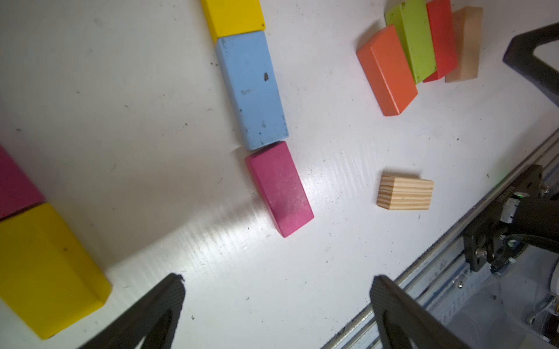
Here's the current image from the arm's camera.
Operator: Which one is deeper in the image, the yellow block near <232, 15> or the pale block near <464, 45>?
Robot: The pale block, I'd say.
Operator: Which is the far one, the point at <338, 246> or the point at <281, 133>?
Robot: The point at <338, 246> is the more distant one.
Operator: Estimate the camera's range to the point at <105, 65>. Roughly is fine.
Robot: Around 100 mm.
